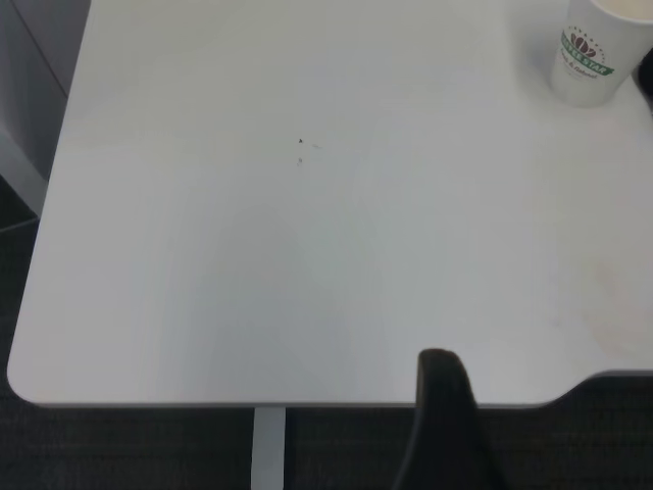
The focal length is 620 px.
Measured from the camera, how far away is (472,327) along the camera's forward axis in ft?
1.61

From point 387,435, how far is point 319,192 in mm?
744

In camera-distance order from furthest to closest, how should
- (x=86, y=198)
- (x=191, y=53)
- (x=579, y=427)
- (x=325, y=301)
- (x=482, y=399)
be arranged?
1. (x=579, y=427)
2. (x=191, y=53)
3. (x=86, y=198)
4. (x=325, y=301)
5. (x=482, y=399)

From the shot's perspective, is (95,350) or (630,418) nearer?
(95,350)

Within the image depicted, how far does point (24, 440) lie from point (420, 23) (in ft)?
3.44

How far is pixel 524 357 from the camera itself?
1.577 ft

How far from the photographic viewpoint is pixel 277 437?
1163 mm

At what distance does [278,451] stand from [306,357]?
2.399ft

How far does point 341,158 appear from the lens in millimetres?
563

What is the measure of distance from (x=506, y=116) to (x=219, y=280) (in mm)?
300

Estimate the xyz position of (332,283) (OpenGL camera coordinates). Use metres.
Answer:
(-0.001, -0.025, -0.511)

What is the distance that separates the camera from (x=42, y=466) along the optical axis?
1168mm

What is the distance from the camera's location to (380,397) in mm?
470

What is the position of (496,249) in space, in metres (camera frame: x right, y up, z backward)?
(0.135, 0.002, -0.521)

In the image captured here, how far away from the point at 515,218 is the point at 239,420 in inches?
32.06

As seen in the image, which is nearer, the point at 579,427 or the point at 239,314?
the point at 239,314

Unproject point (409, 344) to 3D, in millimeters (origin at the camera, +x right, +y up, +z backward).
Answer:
(59, -72, -487)

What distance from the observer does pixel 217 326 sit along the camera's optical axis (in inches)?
19.58

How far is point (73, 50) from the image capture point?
78.0 cm

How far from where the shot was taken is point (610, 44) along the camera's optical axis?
510 mm

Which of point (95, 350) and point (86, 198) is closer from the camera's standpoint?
point (95, 350)

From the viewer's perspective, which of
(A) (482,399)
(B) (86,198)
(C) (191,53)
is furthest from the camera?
(C) (191,53)

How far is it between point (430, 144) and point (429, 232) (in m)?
0.09
